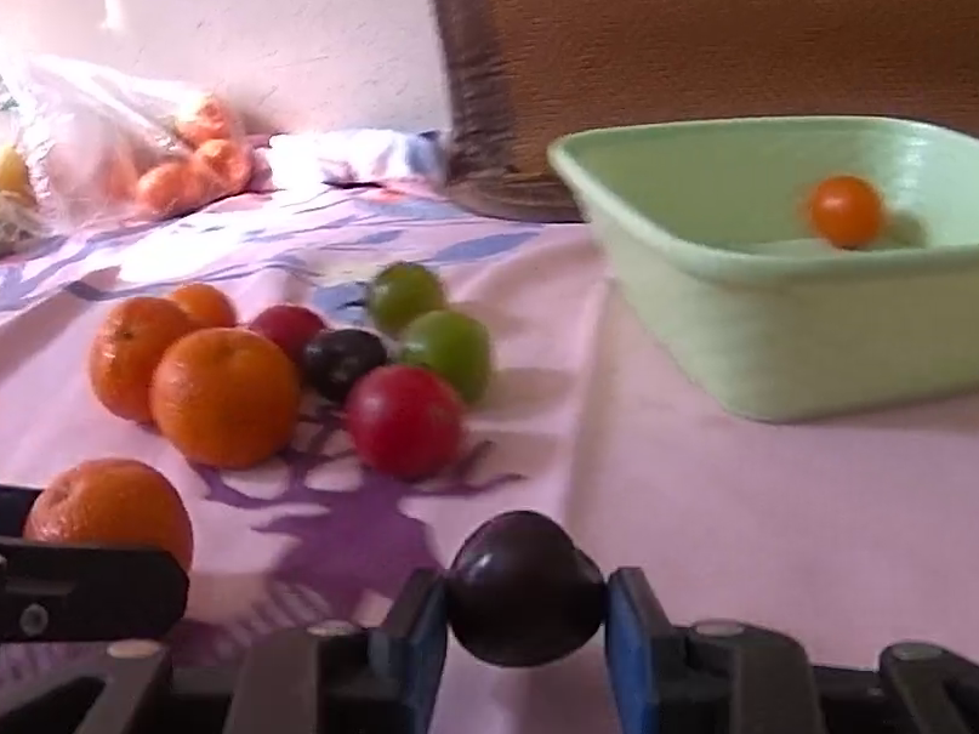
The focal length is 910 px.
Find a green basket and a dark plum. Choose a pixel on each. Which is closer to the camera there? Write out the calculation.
Green basket: at (859, 309), depth: about 21.3 cm
Dark plum: at (522, 589), depth: about 12.8 cm
Compare the depths: 12.8 < 21.3
Closer: dark plum
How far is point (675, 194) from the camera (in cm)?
35.3
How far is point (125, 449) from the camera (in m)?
0.251
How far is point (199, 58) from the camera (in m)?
0.535
